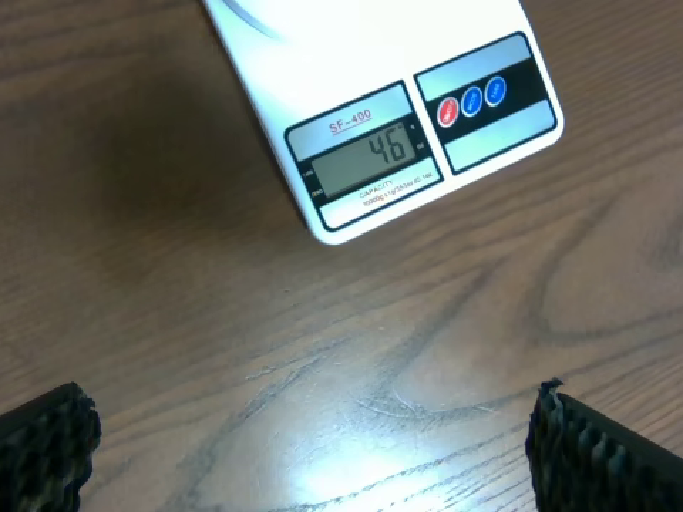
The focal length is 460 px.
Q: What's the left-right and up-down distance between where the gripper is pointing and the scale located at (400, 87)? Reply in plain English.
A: 42 millimeters to the right and 46 millimeters up, then it's aligned.
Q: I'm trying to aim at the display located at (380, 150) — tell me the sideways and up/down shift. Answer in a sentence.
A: Move 32 millimeters to the right and 18 millimeters up to align with the display located at (380, 150).
